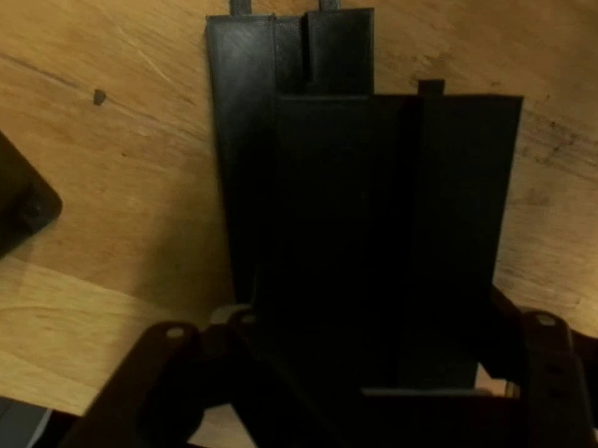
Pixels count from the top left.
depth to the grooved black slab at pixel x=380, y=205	139 mm.
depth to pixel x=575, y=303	244 mm.
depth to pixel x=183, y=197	198 mm.
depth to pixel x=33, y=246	194 mm.
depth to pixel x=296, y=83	182 mm.
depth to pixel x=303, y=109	122 mm.
